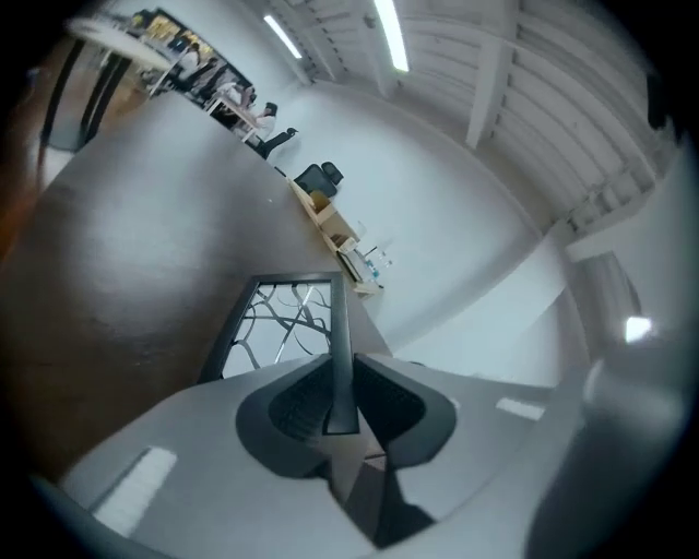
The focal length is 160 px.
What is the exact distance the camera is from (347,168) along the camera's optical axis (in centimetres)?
188.1

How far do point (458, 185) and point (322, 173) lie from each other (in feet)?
5.045

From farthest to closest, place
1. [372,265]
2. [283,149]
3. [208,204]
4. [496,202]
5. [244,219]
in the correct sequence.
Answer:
[283,149]
[496,202]
[372,265]
[244,219]
[208,204]

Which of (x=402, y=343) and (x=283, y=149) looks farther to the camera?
(x=283, y=149)

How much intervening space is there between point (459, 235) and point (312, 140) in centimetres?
249.4

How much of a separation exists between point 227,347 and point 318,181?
6.796 ft

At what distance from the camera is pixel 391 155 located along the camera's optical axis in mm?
1705

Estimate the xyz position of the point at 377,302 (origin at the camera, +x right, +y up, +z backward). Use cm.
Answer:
(28.3, -26.7, -164.3)

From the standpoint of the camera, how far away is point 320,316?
0.435ft

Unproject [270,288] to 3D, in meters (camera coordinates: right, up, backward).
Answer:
(-0.076, -0.012, -0.151)

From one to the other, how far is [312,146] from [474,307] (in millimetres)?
2910

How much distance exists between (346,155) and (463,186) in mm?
1487

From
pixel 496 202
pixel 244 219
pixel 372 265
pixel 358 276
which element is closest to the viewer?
pixel 244 219

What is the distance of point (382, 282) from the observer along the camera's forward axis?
164.4 centimetres

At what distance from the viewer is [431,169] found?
60.71 inches

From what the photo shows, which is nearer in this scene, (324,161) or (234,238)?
(234,238)

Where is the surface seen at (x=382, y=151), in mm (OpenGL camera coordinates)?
(416, 1566, -1747)

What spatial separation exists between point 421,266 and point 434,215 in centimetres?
55.5

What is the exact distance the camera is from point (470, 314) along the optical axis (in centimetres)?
119.6

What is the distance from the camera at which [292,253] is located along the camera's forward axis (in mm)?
371

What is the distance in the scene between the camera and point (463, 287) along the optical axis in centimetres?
139.1

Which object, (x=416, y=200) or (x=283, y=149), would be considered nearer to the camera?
(x=416, y=200)

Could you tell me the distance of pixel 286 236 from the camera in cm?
40.5
